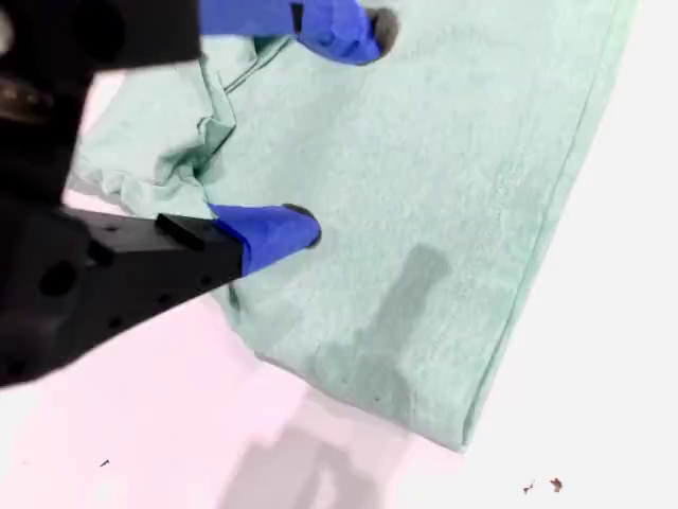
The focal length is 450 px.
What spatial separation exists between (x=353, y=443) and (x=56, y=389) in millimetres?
175

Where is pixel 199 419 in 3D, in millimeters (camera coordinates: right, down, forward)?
(-64, 75, 181)

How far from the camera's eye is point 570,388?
0.402 feet

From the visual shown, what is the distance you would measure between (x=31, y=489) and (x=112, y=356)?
0.228ft

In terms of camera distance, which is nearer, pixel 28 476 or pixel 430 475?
pixel 430 475

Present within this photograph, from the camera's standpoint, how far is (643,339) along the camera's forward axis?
0.12 metres

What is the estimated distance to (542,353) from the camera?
12.8cm

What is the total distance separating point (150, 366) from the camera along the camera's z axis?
0.21 m

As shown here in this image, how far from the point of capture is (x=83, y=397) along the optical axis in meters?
0.22

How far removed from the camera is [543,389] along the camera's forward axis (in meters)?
0.12

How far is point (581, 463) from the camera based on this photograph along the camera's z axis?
0.376 ft

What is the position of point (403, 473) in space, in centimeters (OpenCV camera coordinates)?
(1.2, 7.3, 13.4)

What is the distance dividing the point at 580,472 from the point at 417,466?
4.3 cm

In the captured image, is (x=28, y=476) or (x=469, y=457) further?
(x=28, y=476)

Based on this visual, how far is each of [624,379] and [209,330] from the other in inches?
6.17

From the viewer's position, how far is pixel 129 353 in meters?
0.22

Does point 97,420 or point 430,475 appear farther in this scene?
point 97,420
